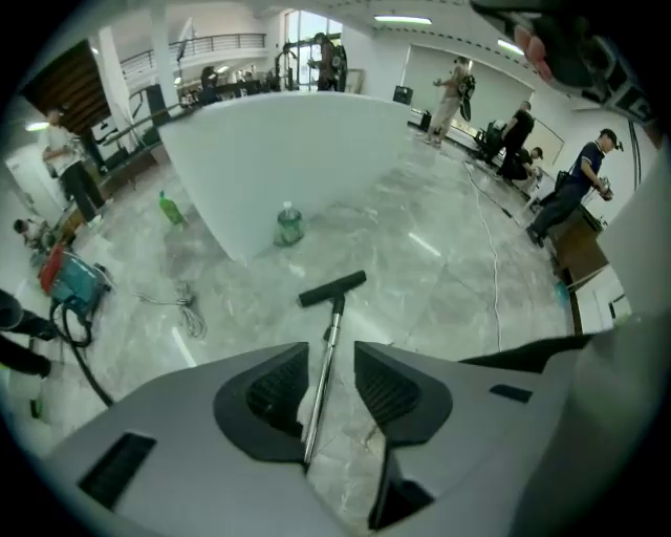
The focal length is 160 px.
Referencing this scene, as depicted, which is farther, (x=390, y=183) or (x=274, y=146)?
(x=390, y=183)

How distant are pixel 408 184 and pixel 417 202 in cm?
28.1

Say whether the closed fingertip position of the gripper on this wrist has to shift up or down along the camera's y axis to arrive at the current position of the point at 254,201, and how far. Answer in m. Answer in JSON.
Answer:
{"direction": "up", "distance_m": 0.275}

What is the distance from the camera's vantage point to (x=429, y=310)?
60.3cm

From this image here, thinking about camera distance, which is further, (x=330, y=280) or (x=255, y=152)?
(x=330, y=280)

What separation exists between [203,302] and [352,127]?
0.99 m

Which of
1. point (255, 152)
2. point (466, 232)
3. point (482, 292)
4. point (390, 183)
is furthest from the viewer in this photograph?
point (390, 183)

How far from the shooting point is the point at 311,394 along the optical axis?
1.386 ft

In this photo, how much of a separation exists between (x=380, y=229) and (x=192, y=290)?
95.5cm

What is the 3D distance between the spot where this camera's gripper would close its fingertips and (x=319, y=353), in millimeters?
457

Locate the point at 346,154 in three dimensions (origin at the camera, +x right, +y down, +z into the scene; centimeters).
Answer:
(5.6, -55.1, 69.5)

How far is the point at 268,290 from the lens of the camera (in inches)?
23.34

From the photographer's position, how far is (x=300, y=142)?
466mm

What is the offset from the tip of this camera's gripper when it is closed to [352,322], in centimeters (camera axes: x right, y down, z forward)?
(5.6, 15.5, 45.0)

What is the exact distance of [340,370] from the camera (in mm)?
469

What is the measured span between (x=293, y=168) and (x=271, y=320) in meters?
0.56

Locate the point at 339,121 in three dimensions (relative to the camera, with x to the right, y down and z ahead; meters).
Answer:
(0.016, -0.585, 0.512)

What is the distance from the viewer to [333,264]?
2.253 feet

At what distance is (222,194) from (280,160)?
8.61 inches

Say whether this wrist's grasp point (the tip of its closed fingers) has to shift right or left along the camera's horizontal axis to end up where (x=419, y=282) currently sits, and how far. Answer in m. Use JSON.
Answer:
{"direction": "right", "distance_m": 0.379}

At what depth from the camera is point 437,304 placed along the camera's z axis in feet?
2.04

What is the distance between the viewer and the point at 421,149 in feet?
6.52

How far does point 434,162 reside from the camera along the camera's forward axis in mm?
1710

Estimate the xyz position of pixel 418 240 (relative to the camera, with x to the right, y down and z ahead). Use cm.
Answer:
(46.5, -13.9, 82.1)

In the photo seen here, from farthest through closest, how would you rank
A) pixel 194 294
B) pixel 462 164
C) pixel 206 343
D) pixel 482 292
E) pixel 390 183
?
pixel 462 164 → pixel 390 183 → pixel 482 292 → pixel 194 294 → pixel 206 343

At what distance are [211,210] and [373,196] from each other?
0.93 metres
